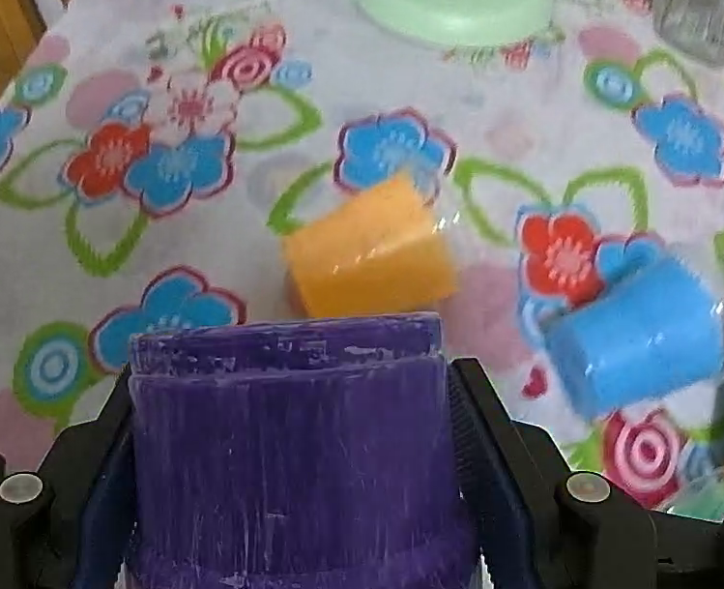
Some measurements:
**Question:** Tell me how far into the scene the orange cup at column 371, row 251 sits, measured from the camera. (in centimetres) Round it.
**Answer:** 27

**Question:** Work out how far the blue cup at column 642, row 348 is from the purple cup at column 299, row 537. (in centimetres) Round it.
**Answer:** 22

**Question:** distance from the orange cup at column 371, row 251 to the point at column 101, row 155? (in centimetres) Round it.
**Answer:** 23

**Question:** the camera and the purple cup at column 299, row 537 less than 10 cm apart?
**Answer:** yes

